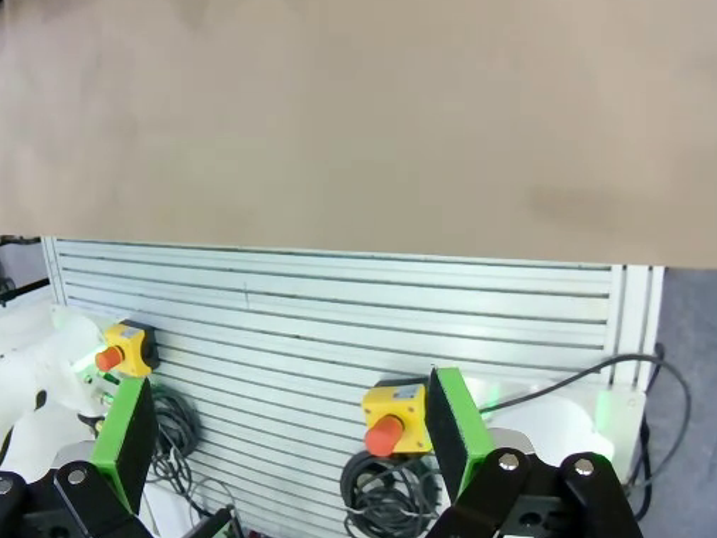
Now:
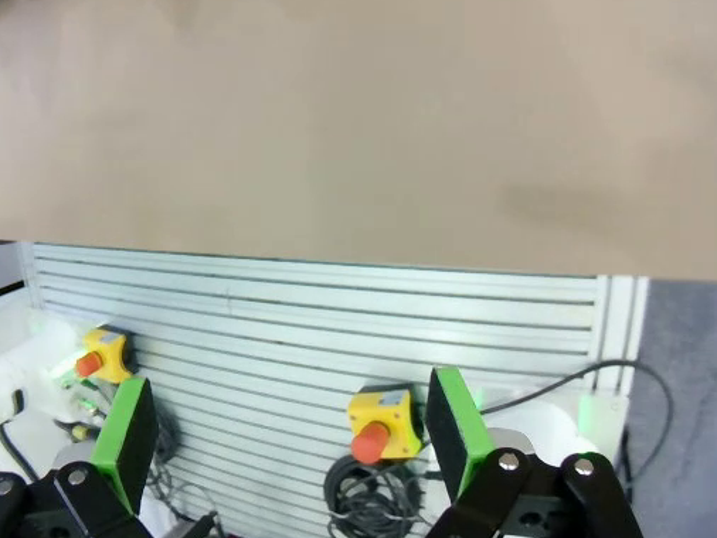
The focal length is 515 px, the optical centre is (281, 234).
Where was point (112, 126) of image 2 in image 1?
[128, 123]
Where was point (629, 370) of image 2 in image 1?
[646, 364]
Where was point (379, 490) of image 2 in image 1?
[395, 486]
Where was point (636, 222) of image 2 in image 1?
[647, 211]
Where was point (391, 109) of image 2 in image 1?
[398, 100]
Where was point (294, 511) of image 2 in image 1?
[311, 507]
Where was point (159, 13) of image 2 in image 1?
[171, 11]
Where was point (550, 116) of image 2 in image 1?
[557, 104]
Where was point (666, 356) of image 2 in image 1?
[691, 355]
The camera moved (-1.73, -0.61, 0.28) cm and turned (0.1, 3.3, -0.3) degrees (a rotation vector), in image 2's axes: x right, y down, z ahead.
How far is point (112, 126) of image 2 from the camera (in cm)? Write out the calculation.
In image 1: (128, 123)
Lens distortion: too large to triangulate
Estimated depth ≈ 55.9 cm
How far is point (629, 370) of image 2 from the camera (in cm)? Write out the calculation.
In image 1: (646, 364)
Lens distortion: too large to triangulate
Estimated depth ≈ 46.9 cm
